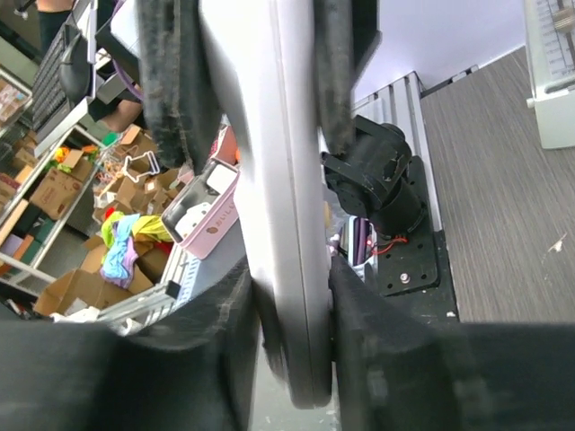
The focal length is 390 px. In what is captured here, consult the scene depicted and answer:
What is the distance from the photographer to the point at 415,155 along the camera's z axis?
0.524 metres

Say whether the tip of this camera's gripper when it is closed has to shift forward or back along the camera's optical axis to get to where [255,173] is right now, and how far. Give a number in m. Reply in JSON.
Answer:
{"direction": "back", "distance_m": 0.068}

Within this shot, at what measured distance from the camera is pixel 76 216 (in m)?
3.517

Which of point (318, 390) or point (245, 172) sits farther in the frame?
point (318, 390)

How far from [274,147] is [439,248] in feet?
1.283

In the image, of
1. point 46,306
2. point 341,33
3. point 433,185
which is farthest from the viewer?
point 46,306

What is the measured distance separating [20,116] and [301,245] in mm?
4013

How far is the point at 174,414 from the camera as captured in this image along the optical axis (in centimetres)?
5.4

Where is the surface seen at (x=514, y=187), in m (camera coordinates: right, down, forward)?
(0.244, -0.030, 0.406)

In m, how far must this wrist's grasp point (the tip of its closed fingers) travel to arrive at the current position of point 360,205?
0.260

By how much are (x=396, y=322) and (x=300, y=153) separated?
0.040 meters

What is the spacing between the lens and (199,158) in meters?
0.074

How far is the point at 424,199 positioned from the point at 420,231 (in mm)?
48

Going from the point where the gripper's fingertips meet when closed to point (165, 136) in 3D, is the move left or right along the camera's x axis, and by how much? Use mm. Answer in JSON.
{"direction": "left", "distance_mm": 25}

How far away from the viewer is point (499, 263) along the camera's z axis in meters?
0.370

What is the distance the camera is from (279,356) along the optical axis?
110 millimetres

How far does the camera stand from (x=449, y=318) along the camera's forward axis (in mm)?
372

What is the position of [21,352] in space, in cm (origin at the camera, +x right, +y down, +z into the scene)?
(-2.3, 1.2, 3.4)

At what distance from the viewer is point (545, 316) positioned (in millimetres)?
318

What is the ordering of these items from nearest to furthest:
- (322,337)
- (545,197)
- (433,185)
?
(322,337) < (545,197) < (433,185)

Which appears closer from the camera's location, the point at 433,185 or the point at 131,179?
the point at 433,185

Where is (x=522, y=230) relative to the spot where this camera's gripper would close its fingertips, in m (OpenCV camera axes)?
(0.230, -0.003, 0.225)

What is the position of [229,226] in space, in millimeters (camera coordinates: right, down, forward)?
(-110, 21, 748)

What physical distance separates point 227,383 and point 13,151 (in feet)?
12.870

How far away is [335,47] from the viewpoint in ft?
0.222

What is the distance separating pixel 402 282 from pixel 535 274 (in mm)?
129
